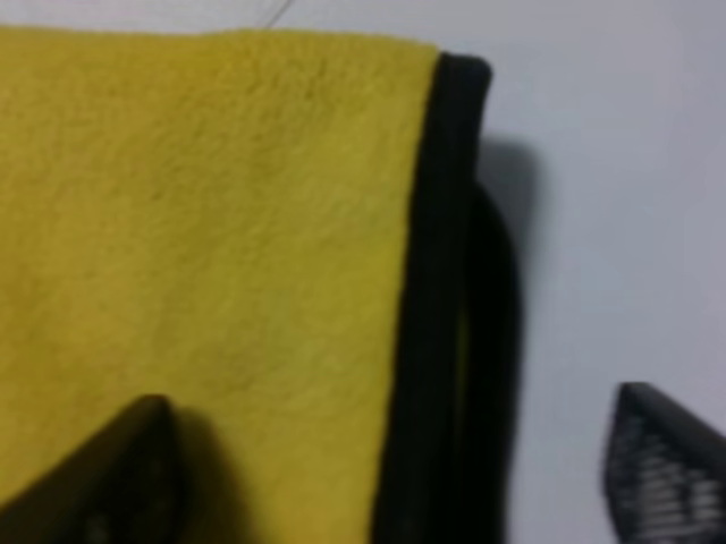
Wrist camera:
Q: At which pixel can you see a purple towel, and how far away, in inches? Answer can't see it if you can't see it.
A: can't see it
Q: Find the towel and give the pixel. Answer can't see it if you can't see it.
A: (204, 227)
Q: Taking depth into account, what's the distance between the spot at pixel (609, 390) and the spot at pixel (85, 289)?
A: Around 3.6 in
